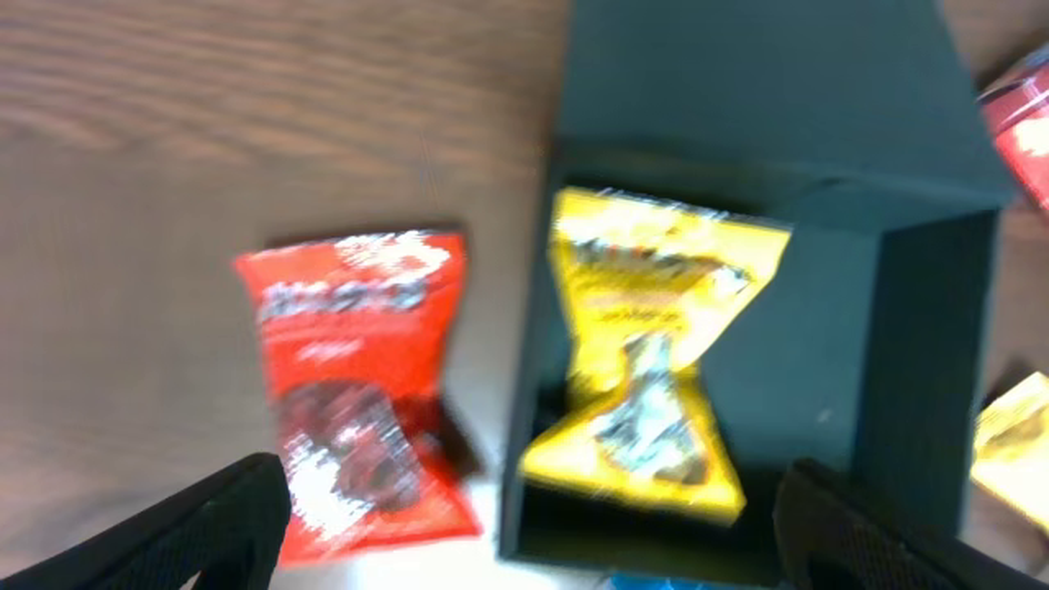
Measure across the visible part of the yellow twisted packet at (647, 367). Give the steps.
Physical span ≈ 14.6 cm
Edges: (625, 502), (675, 204)
Span in the image = √((675 - 625)² + (502 - 204)²) = 302 px
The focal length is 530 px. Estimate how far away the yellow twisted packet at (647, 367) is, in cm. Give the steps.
Depth = focal length × physical span / span in the image = 530 × 14.6 / 302 = 25.6 cm
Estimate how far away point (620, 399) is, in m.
0.26
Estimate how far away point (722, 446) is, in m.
0.30
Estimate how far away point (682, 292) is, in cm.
25.3
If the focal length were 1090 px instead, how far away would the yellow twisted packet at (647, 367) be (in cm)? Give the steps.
Depth = focal length × physical span / span in the image = 1090 × 14.6 / 302 = 52.7 cm
